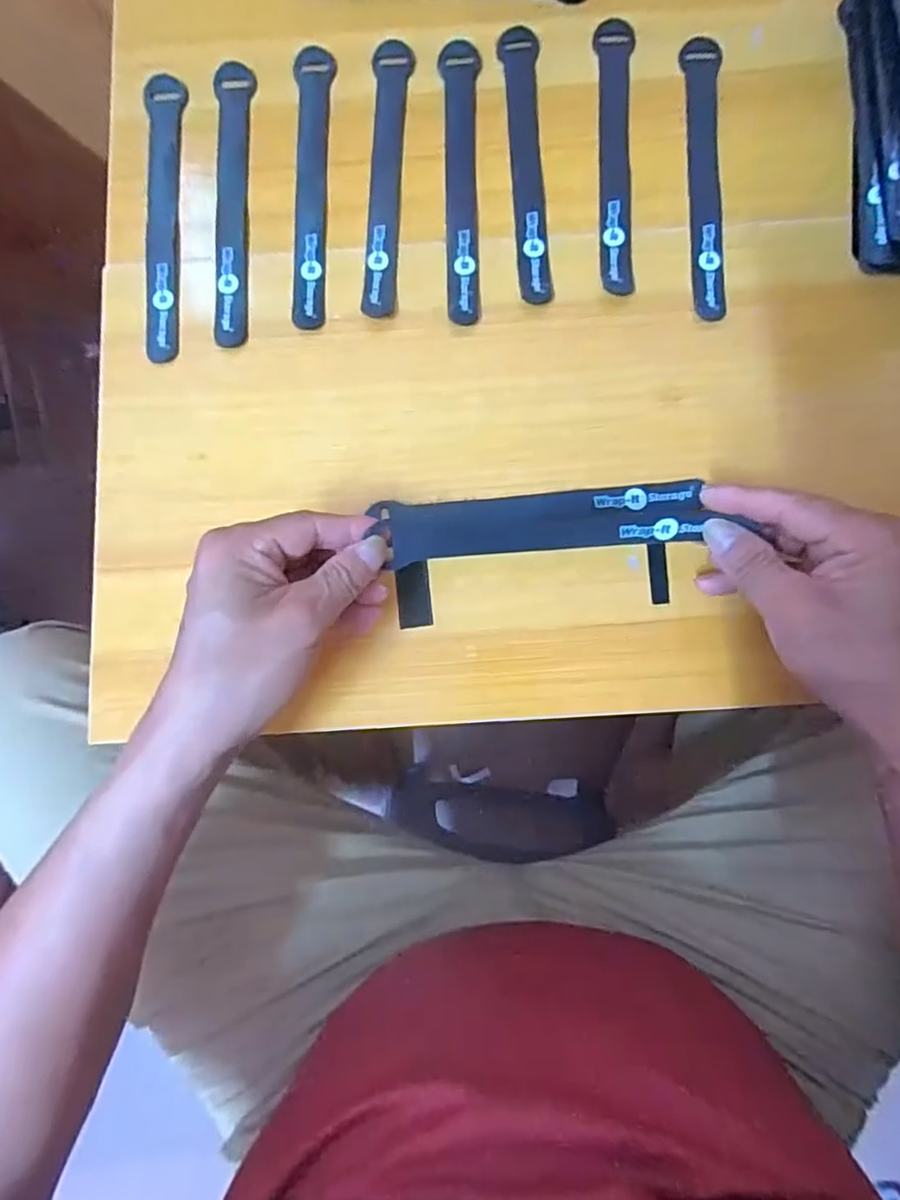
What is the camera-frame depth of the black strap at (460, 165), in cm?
38.8
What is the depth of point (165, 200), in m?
0.389
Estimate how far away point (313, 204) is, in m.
0.389
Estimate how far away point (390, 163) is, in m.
0.389
